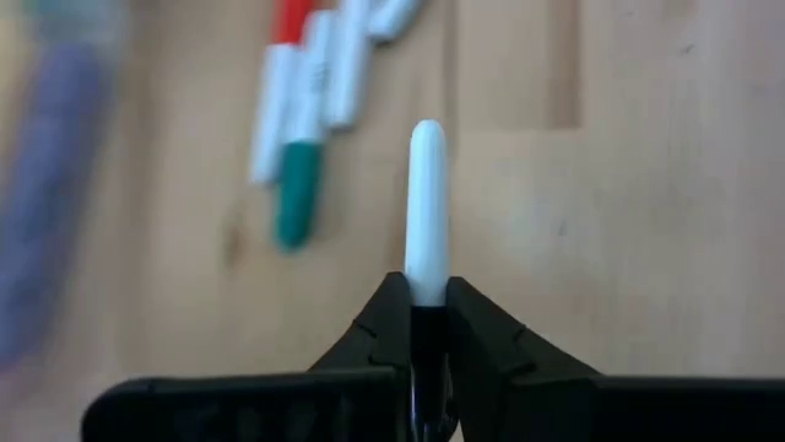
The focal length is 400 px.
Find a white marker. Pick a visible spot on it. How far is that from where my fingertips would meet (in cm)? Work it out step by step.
Where the fingertips would meet: at (432, 294), depth ≈ 11.0 cm
White marker: at (426, 262), depth ≈ 10.1 cm
Forward = object depth − fingertip depth = 10.1 − 11.0 = -0.9 cm
Right of the fingertips ≈ -0.2 cm
Down from the fingertips ≈ -1.0 cm
Total distance = √(forward² + right² + down²) = √((-0.9)² + (-0.2)² + (-1.0)²) = 1.4 cm
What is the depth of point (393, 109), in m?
0.143
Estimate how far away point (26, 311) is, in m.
0.147
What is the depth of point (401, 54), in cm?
14.4
